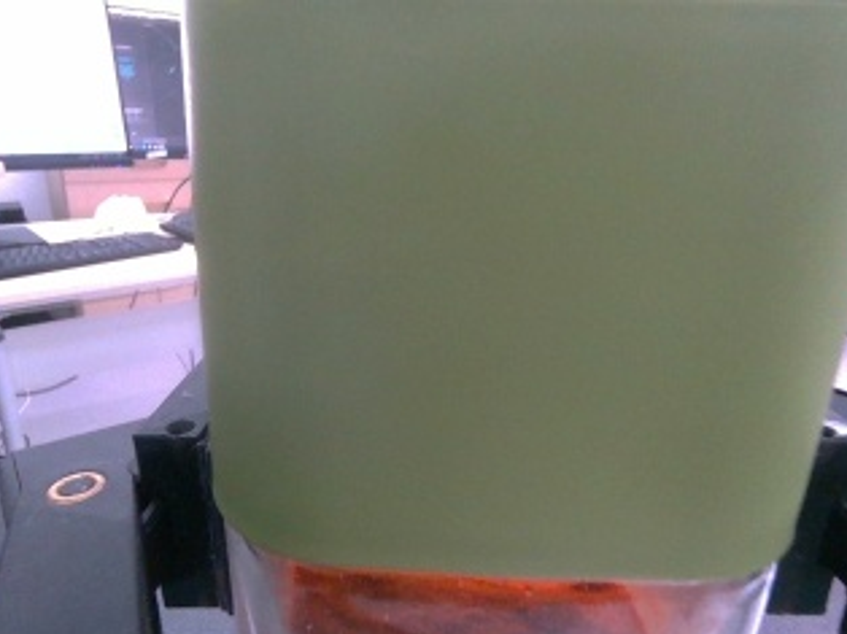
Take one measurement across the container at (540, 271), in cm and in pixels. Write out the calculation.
Real size: about 6.4 cm
Edge pixels: (203, 323), (845, 323)
Size in pixels = 845 - 203 = 642 px
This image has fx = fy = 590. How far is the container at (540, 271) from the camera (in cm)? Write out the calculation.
Distance from the camera = focal length * real size / size in pixels = 590 * 6.4 / 642 = 5.9 cm
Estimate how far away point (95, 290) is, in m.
1.007
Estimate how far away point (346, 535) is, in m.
0.063
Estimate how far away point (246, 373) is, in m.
0.060
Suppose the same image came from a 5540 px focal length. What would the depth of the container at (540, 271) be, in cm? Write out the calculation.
Distance from the camera = focal length * real size / size in pixels = 5540 * 6.4 / 642 = 55.2 cm
